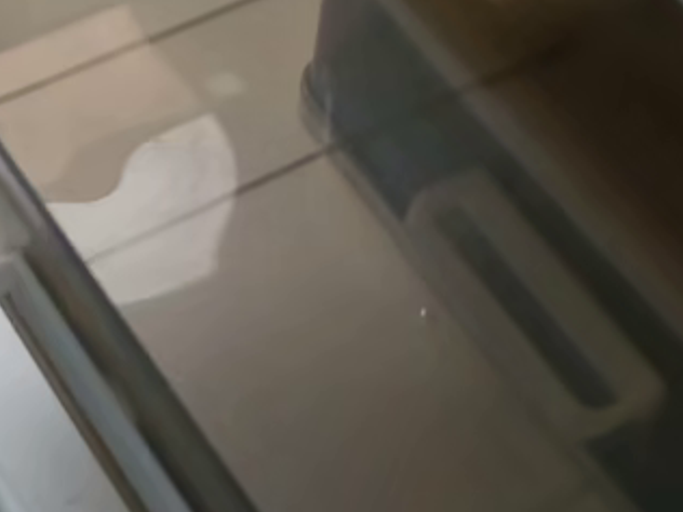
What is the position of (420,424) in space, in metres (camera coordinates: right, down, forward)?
(0.022, 0.048, 0.371)

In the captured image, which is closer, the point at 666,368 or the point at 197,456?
the point at 197,456

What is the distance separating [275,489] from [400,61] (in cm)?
14.7

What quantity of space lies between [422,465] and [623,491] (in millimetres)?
56

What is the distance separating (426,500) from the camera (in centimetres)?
35.9

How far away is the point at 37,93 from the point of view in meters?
0.398

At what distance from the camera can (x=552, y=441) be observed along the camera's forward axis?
0.373 meters

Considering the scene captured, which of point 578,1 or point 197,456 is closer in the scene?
point 197,456

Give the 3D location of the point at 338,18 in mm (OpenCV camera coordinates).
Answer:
(-1, -76, 428)

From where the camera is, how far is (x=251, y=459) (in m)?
0.357

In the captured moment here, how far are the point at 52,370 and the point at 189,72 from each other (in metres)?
0.132

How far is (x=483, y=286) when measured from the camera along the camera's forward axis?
39.4cm

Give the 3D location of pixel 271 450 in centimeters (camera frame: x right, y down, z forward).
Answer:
(-1.9, 5.4, 36.0)

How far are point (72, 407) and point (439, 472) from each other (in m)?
0.108

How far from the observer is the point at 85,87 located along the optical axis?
403 millimetres

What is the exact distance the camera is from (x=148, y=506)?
0.292m

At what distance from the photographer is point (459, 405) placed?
1.233 feet

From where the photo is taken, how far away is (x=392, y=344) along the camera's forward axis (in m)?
0.382

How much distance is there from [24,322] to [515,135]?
173 millimetres

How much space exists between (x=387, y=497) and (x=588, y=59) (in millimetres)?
158
